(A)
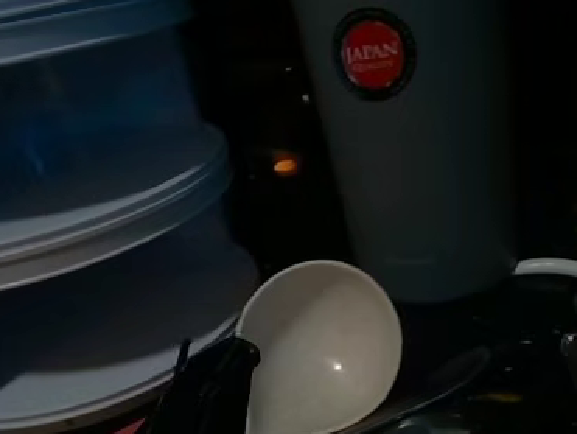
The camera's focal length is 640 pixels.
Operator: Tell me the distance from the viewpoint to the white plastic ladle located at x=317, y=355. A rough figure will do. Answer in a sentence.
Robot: The camera's distance to the white plastic ladle located at x=317, y=355 comes out to 282 millimeters.
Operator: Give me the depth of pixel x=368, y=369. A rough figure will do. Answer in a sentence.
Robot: Pixel x=368, y=369 appears at a camera distance of 271 millimeters.
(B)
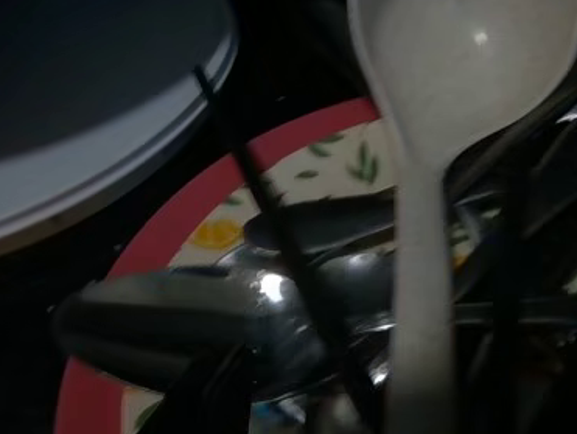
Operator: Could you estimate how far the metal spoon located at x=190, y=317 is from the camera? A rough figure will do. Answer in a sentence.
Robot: The depth of the metal spoon located at x=190, y=317 is 163 millimeters.
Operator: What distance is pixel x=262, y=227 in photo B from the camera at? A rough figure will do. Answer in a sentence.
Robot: Pixel x=262, y=227 in photo B is at a depth of 193 millimeters.
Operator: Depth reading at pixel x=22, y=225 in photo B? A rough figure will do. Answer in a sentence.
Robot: From the lens, pixel x=22, y=225 in photo B is about 228 millimeters away.
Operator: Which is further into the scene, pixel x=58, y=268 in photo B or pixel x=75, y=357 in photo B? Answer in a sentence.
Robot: As for pixel x=58, y=268 in photo B and pixel x=75, y=357 in photo B, the farther away is pixel x=58, y=268 in photo B.
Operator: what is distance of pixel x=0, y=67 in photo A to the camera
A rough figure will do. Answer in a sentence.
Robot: The camera's distance to pixel x=0, y=67 in photo A comes out to 291 millimeters.
